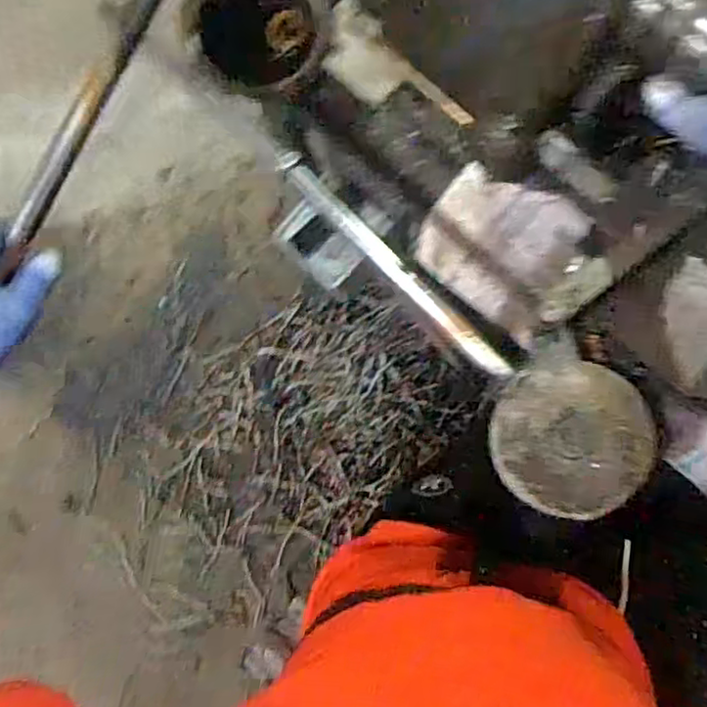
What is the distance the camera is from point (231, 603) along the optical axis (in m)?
1.270

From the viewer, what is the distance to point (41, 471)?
1430 mm

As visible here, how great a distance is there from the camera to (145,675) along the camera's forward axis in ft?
4.128

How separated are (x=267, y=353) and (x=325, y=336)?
12.8 cm

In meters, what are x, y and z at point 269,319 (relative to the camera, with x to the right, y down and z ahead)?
(-0.171, -0.069, 1.361)

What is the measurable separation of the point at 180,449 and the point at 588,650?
99.1cm

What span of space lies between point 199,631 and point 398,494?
0.471 m

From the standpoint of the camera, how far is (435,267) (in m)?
0.656

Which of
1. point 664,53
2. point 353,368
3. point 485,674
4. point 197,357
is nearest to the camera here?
point 664,53

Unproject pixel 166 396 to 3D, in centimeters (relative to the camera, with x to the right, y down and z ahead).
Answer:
(-37.9, 8.8, 135.4)

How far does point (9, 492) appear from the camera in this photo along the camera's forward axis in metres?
1.386

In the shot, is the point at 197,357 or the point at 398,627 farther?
the point at 197,357

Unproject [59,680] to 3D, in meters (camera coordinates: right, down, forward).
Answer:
(-0.565, 0.627, 1.259)

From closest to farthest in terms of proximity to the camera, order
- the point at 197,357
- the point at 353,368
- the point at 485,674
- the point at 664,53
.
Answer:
the point at 664,53, the point at 485,674, the point at 353,368, the point at 197,357

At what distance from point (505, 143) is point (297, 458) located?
34.71 inches

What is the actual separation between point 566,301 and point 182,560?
3.563ft

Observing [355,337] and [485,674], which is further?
[355,337]

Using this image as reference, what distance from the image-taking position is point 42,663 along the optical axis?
1266 mm

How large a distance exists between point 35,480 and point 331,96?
114.6 centimetres

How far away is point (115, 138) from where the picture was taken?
1.358 meters

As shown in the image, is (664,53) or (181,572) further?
(181,572)

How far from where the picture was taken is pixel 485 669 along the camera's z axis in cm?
45.7

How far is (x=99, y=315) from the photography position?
1.363 metres
